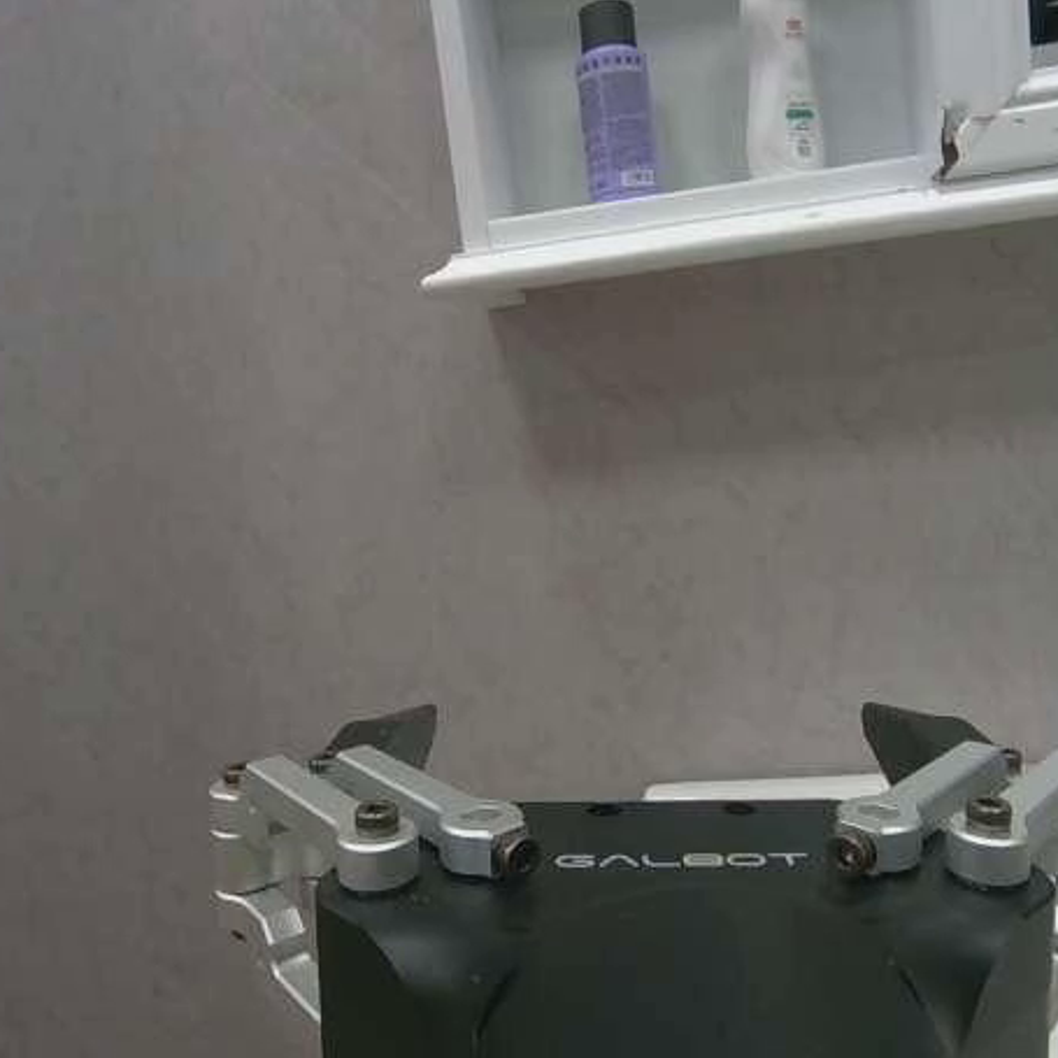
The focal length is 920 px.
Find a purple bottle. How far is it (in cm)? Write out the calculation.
Pixel: (612, 68)
Edge pixels: (604, 0), (625, 199)
Size in the image = √((625 − 604)² + (199 − 0)²) = 200 px
Actual size ≈ 12.2 cm
Depth = focal length × actual size / size in the image = 920 × 12.2 / 200 = 56.1 cm
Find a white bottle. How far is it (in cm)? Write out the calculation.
Pixel: (782, 140)
Edge pixels: (748, 59), (809, 57)
Size in the image = √((809 − 748)² + (59 − 57)²) = 61 px
Actual size ≈ 3.7 cm
Depth = focal length × actual size / size in the image = 920 × 3.7 / 61 = 55.8 cm
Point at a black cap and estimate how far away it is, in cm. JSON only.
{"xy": [608, 22], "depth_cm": 55.7}
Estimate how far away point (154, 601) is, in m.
0.722
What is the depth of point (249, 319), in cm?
65.9
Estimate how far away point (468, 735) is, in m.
0.704
